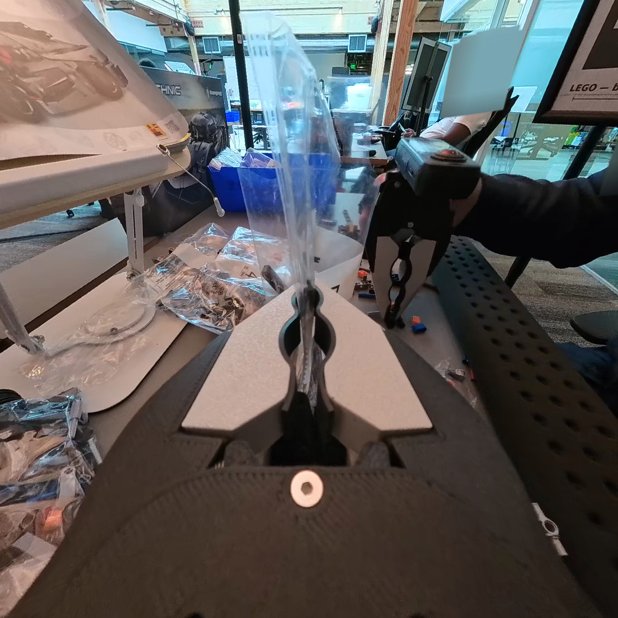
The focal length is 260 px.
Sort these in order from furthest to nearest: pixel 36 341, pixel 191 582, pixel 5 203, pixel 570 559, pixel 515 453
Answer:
pixel 36 341 > pixel 515 453 > pixel 5 203 > pixel 570 559 > pixel 191 582

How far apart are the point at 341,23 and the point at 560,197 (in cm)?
680.4

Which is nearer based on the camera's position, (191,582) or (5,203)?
(191,582)

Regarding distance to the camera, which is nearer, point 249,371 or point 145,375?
point 249,371

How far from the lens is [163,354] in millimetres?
284

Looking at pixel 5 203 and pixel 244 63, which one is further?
pixel 244 63

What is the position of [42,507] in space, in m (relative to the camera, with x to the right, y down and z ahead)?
(-0.165, 0.123, 0.161)

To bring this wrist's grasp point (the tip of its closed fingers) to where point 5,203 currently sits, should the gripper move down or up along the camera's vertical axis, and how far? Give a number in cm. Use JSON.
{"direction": "up", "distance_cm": 5.3}

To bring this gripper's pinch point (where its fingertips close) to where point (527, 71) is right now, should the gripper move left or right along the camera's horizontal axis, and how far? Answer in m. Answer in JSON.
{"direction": "right", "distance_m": 2.975}

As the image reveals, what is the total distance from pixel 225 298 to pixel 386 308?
0.625 feet

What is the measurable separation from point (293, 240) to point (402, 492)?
0.09 metres

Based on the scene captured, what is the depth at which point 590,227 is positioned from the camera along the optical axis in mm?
341

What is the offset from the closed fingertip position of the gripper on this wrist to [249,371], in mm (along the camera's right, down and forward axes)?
(-18, 35, -73)

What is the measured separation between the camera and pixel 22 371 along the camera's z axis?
25.6 cm

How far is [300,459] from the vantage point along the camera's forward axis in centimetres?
19.7

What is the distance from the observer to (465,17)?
438.7cm

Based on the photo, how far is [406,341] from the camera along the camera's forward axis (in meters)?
0.30

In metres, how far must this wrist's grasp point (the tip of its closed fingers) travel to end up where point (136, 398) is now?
0.21

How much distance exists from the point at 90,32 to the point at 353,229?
0.34 metres

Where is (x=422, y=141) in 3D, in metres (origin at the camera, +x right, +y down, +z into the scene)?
(0.103, -0.151, 0.234)

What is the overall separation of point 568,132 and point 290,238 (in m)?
5.90

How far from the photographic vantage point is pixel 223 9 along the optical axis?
4929mm

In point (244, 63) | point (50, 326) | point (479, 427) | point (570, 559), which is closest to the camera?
point (479, 427)

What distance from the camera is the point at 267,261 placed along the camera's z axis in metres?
0.28

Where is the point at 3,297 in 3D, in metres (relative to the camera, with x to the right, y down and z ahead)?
(-0.250, -0.009, 0.212)

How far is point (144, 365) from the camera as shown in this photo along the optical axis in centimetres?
26.8
